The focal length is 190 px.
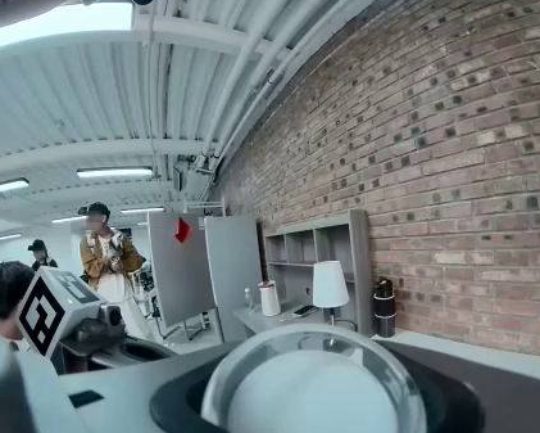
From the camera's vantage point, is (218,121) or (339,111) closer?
(339,111)

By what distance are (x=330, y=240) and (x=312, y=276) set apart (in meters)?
0.332

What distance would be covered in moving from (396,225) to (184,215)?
150.2 cm

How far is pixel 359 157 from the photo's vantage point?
913 millimetres

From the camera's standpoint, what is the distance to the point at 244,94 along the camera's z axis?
1.653m

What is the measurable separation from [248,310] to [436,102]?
5.338 feet

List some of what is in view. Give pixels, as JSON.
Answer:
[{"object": "cup", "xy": [309, 427]}]

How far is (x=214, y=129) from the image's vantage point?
2.130m

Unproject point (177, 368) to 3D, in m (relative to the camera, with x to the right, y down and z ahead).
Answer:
(-0.042, 0.061, 0.066)

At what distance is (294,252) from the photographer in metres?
1.287

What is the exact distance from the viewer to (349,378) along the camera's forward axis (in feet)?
0.248

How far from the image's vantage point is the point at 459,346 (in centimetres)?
39.8

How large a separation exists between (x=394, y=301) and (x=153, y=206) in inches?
247.46

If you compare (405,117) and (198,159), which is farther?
(198,159)

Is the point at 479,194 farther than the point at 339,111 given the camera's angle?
No

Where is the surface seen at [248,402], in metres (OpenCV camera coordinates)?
(-0.016, 0.092, 0.073)

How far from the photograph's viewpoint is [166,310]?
49.80 inches

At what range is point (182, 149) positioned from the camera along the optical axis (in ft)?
9.781
